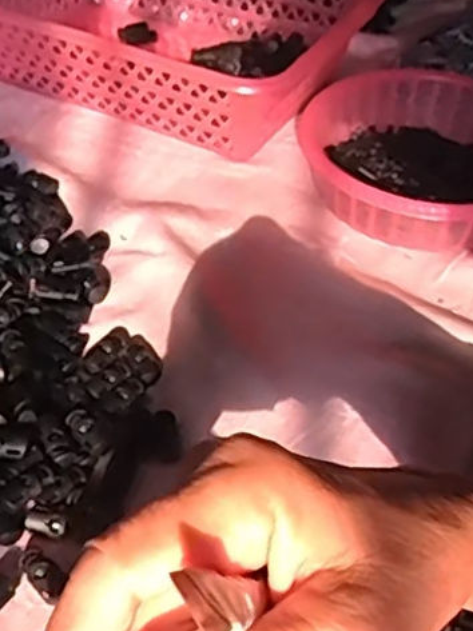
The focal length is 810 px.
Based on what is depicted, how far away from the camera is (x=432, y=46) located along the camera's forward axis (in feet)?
2.330

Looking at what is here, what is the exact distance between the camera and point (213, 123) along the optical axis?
0.575 m

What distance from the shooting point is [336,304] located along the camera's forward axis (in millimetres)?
493

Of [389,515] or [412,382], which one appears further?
[412,382]

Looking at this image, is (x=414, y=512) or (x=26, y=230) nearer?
(x=414, y=512)

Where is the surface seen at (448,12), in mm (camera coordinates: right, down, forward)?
(189, -270, 772)

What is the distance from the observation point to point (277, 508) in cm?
19.9

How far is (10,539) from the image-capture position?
1.185ft

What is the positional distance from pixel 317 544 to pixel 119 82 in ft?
1.500

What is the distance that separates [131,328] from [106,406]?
0.063 metres

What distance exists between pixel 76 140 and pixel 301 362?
0.875 feet

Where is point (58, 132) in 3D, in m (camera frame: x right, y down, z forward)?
(-0.136, -0.137, 0.615)

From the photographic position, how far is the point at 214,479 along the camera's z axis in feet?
0.656

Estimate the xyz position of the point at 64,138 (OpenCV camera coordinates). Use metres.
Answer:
(-0.130, -0.132, 0.611)

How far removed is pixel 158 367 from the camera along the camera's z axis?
0.445m

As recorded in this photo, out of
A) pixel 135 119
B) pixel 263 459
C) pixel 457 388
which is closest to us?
pixel 263 459

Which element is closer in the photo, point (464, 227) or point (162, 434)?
point (162, 434)

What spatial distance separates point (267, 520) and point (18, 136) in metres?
0.472

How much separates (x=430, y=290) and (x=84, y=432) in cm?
23.7

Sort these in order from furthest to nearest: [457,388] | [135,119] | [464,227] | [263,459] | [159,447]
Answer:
1. [135,119]
2. [464,227]
3. [457,388]
4. [159,447]
5. [263,459]

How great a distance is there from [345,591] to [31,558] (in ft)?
0.649

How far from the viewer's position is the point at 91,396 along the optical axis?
422 millimetres

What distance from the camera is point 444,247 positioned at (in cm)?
52.6
